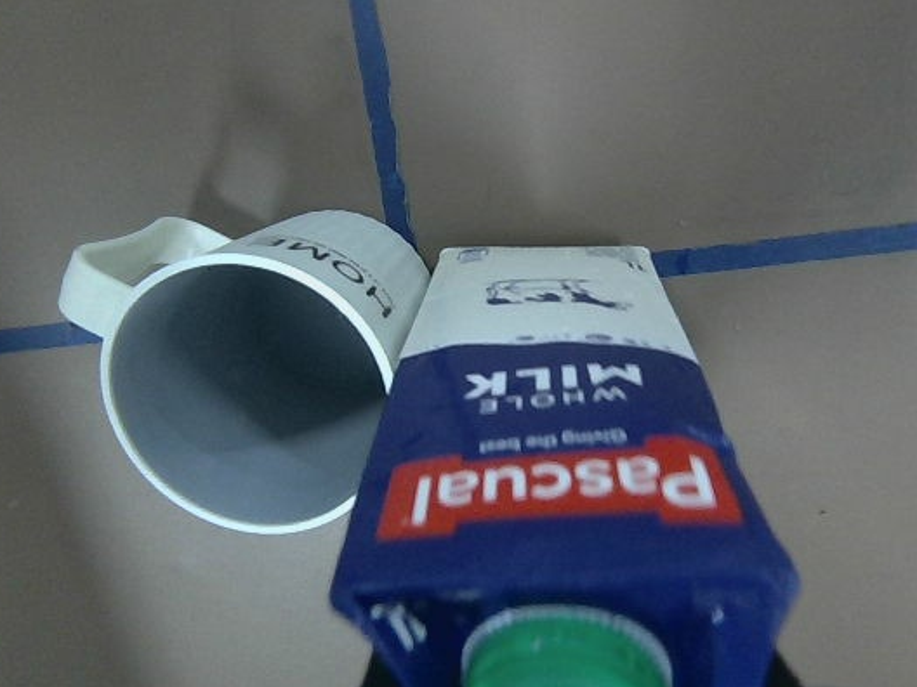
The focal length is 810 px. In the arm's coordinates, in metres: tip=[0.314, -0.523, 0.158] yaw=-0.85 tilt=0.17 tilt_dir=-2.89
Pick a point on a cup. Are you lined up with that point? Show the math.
Cup: pixel (249, 353)
Where the gripper would land: (567, 395)
Gap right in the image: about -0.119 m
Gap up in the image: about 0.022 m
Image right, in the arm's axes = (cos(yaw), sin(yaw)) = (cos(-0.85), sin(-0.85)) = (0.660, -0.751)
Image up, in the arm's axes = (-sin(yaw), cos(yaw)) = (0.751, 0.660)
Move = gap right * image right + gap up * image up = -0.119 * (0.660, -0.751) + 0.022 * (0.751, 0.660) = (-0.062, 0.104) m
New position = tip + move = (0.314, -0.523) + (-0.062, 0.104) = (0.252, -0.419) m
Distance to move = sqrt((-0.062)^2 + 0.104^2) = 0.121 m
Lined up (within 0.02 m)? 0.121 >= 0.02, so no
